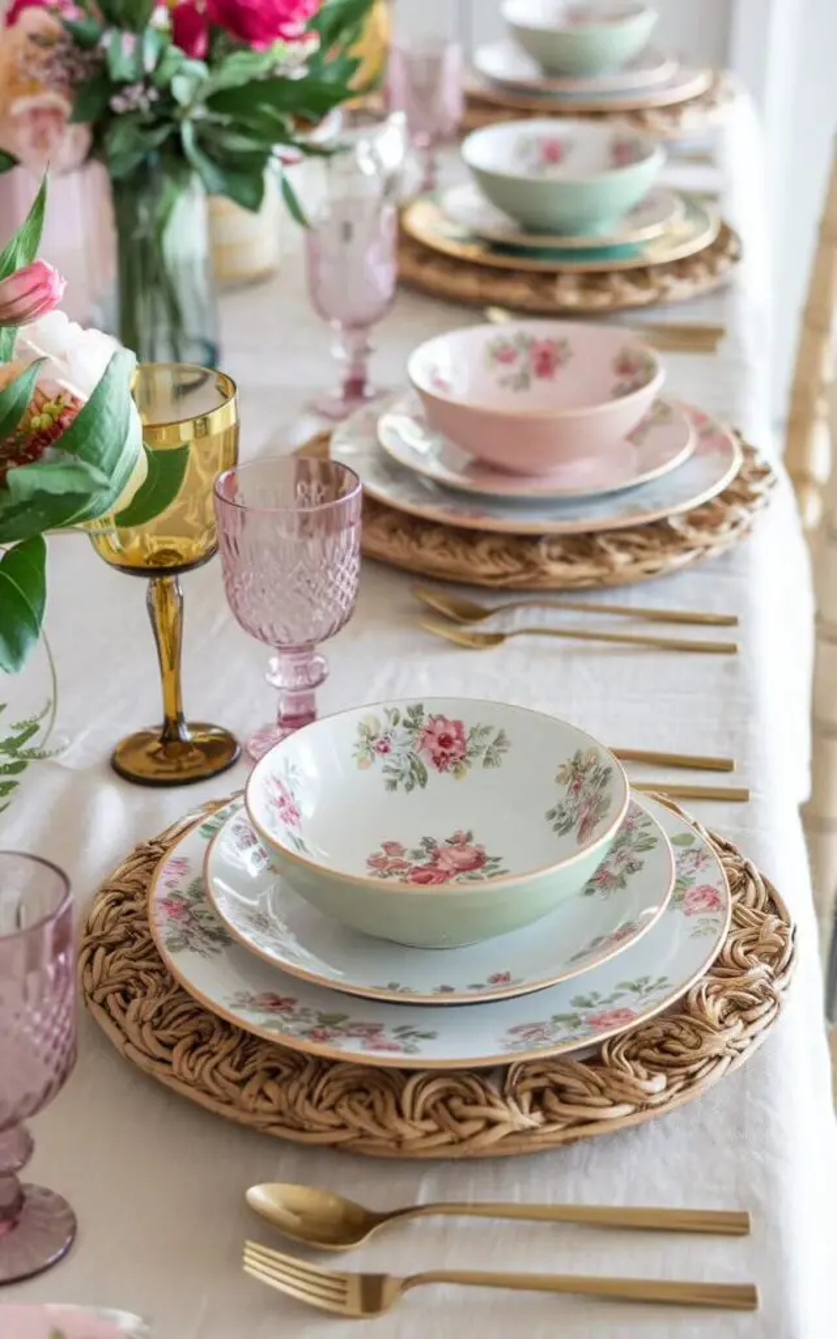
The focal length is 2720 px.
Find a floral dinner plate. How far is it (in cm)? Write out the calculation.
Location: (438, 1023)
Edge pixels: (173, 974), (708, 966)
Span in pixels = sqrt((708 - 173)**2 + (974 - 966)**2) = 535 px
Actual span ~ 23.5 cm
Depth = focal length * actual span / span in pixels = 2720 * 23.5 / 535 = 119.5 cm
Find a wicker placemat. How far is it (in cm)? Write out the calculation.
Location: (416, 1095)
Edge pixels: (101, 1024), (755, 1046)
Span in pixels = sqrt((755 - 101)**2 + (1046 - 1024)**2) = 654 px
Actual span ~ 28.0 cm
Depth = focal length * actual span / span in pixels = 2720 * 28.0 / 654 = 116.5 cm
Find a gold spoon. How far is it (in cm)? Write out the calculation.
Location: (358, 1220)
Edge pixels: (251, 1208), (748, 1220)
Span in pixels = sqrt((748 - 251)**2 + (1220 - 1208)**2) = 497 px
Actual span ~ 20.3 cm
Depth = focal length * actual span / span in pixels = 2720 * 20.3 / 497 = 111.1 cm
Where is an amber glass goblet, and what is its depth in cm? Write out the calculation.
Location: (175, 552)
Edge pixels: (168, 785), (183, 364)
Span in pixels = sqrt((183 - 168)**2 + (785 - 364)**2) = 421 px
Actual span ~ 22.2 cm
Depth = focal length * actual span / span in pixels = 2720 * 22.2 / 421 = 143.4 cm
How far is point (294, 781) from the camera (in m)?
1.297
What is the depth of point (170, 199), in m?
1.824
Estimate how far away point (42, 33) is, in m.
1.749
